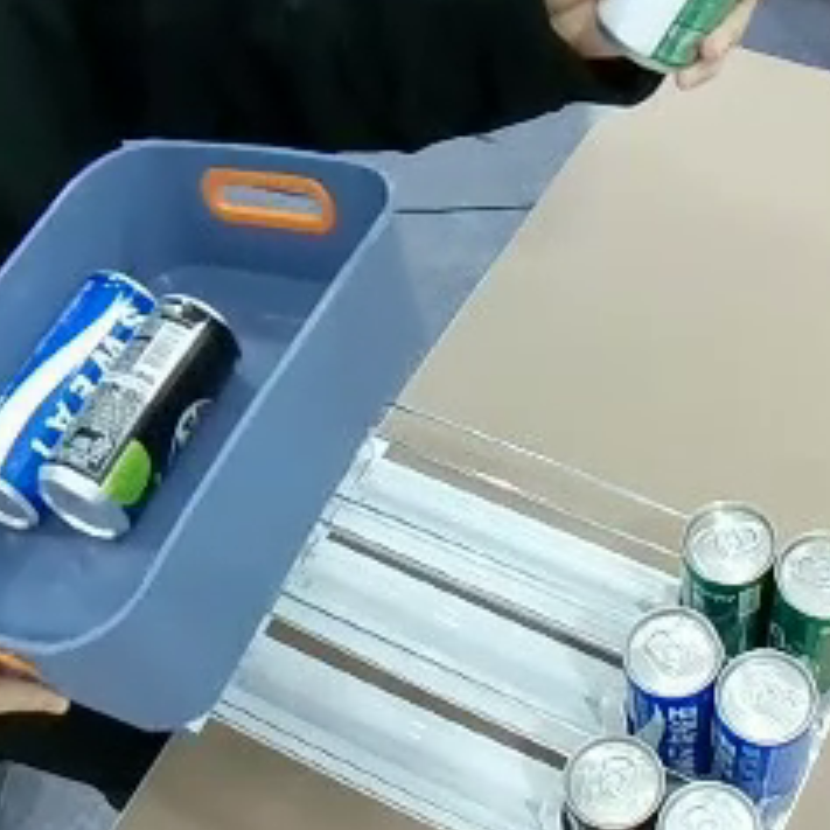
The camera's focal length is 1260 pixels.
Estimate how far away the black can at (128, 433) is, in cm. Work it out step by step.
Actual span ≈ 12.6 cm
Opposite edges: (67, 524), (212, 309)
Span in the image = √((212 - 67)² + (524 - 309)²) = 259 px
Depth = focal length · actual span / span in the image = 1260 · 12.6 / 259 = 61.3 cm
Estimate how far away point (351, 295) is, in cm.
56.1
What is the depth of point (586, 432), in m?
0.88
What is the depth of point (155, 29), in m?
0.67
